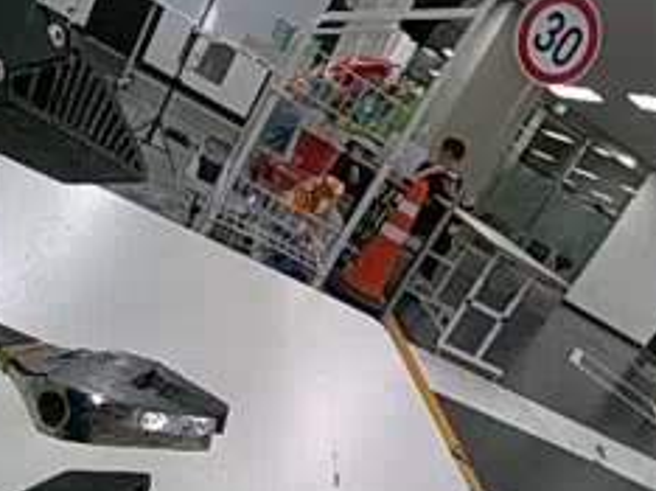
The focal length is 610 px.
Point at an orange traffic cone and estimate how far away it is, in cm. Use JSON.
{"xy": [368, 276], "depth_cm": 344.2}
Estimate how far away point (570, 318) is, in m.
6.794
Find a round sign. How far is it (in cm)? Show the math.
Position in the image: (559, 35)
Edge pixels: (517, 36), (601, 36)
Span in the image = 601 - 517 = 84 px
Actual span ≈ 41.8 cm
Distance = focal length * actual span / span in the image = 610 * 41.8 / 84 = 303.5 cm
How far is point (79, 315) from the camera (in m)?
0.424
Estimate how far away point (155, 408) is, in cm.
14.6
